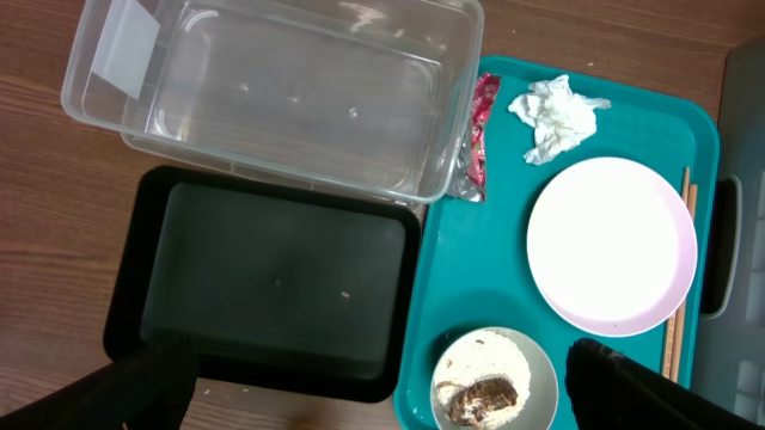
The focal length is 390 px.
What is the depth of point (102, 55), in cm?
32.3
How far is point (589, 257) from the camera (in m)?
0.42
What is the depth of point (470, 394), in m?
0.38
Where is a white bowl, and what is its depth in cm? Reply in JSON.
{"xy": [545, 387], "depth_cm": 37.6}
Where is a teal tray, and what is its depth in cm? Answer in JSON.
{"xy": [476, 292], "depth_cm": 41.1}
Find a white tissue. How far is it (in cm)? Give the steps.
Pixel: (554, 109)
Opposite edges: (539, 82), (575, 145)
Apparent span = sqrt((575 - 539)^2 + (145 - 82)^2) = 73 px
Actual span ≈ 7.7 cm
Distance = focal length * actual span / apparent span = 390 * 7.7 / 73 = 41.1 cm
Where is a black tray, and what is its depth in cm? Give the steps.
Pixel: (267, 268)
Opposite edges: (122, 260), (407, 310)
Apparent span = sqrt((407 - 122)^2 + (310 - 260)^2) = 289 px
Actual span ≈ 27.6 cm
Distance = focal length * actual span / apparent span = 390 * 27.6 / 289 = 37.2 cm
